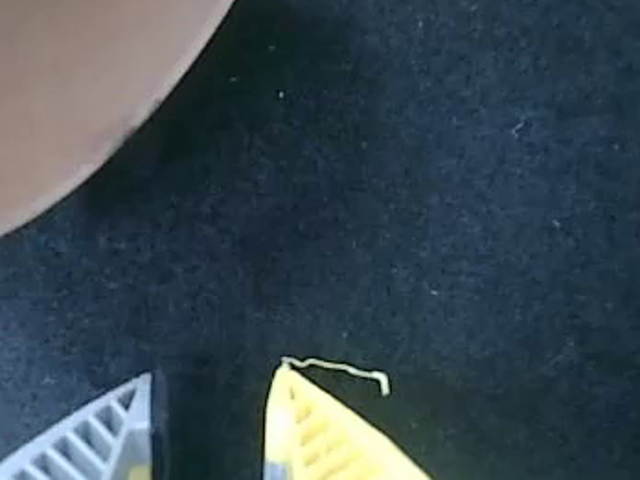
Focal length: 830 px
From the viewpoint of this photo, pixel (258, 15) is 15 centimeters away.
Pixel (324, 368) lies at roughly 14 centimeters from the camera.
Looking through the camera, pixel (385, 142) is about 14 centimeters away.
Relative to the camera, pixel (547, 43) sits at a depth of 15 centimeters.
